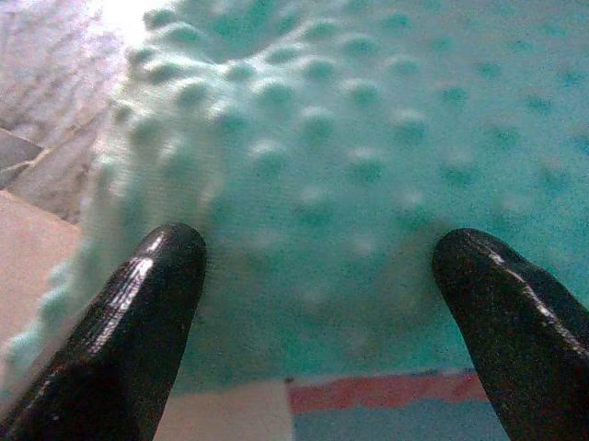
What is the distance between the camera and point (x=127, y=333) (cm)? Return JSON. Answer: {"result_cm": 6.5}
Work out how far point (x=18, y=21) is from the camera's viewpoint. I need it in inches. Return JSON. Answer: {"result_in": 33.2}
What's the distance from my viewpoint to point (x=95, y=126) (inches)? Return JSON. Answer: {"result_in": 28.5}
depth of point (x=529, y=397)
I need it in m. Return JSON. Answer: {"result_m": 0.067}
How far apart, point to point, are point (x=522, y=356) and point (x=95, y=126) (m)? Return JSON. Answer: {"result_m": 0.817}
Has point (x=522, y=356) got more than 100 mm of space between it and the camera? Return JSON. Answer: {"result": false}
